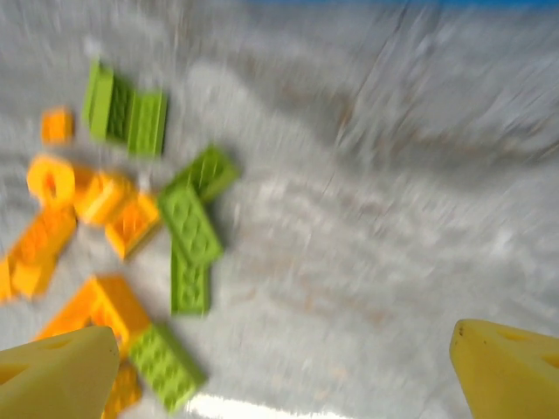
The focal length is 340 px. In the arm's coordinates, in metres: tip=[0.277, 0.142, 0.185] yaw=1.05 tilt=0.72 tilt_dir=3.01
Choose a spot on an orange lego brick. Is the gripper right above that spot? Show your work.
Orange lego brick: pixel (136, 220)
Spot straight below the gripper: (357, 302)
Gap right in the picture ≈ -0.183 m
Gap up in the picture ≈ 0.072 m
Picture right, in the arm's axes = (cos(yaw), sin(yaw)) = (cos(1.05), sin(1.05)) = (0.498, 0.867)
Picture up, in the arm's axes = (-sin(yaw), cos(yaw)) = (-0.867, 0.498)
Move = gap right × picture right + gap up × picture up = -0.183 × (0.498, 0.867) + 0.072 × (-0.867, 0.498) = (-0.154, -0.123) m
New position = tip + move = (0.277, 0.142) + (-0.154, -0.123) = (0.123, 0.019) m
Distance to move = √((-0.154)² + (-0.123)²) = 0.197 m
Lined up (within 0.02 m)? 0.197 ≥ 0.02, so no
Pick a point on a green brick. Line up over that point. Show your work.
Green brick: pixel (169, 370)
Spot straight below the gripper: (357, 302)
Gap right in the picture ≈ -0.147 m
Gap up in the picture ≈ -0.051 m
Picture right, in the arm's axes = (cos(yaw), sin(yaw)) = (cos(1.05), sin(1.05)) = (0.498, 0.867)
Picture up, in the arm's axes = (-sin(yaw), cos(yaw)) = (-0.867, 0.498)
Move = gap right × picture right + gap up × picture up = -0.147 × (0.498, 0.867) + (-0.051) × (-0.867, 0.498) = (-0.029, -0.153) m
New position = tip + move = (0.277, 0.142) + (-0.029, -0.153) = (0.248, -0.011) m
Distance to move = √((-0.029)² + (-0.153)²) = 0.156 m
Lined up to begin with (within 0.02 m)? 0.156 ≥ 0.02, so no
